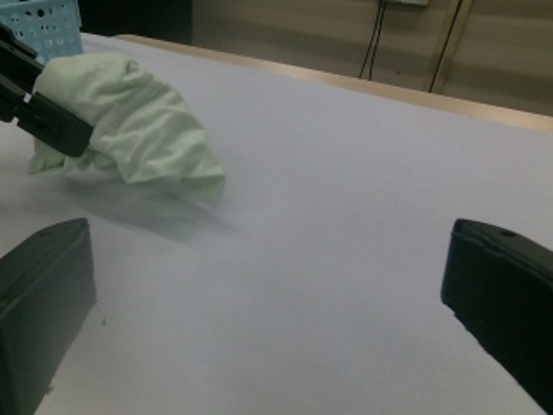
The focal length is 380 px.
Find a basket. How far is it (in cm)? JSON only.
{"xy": [44, 21], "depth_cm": 41.5}
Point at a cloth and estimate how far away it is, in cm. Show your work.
Pixel: (147, 146)
Edges: (122, 178), (140, 67)
Span in pixels = sqrt((140 - 122)**2 + (178 - 67)**2) = 112 px
Actual span ~ 6.9 cm
Distance = focal length * actual span / span in pixels = 380 * 6.9 / 112 = 23.4 cm
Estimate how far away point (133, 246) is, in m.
0.22
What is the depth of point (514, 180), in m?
0.28
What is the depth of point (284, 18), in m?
1.47
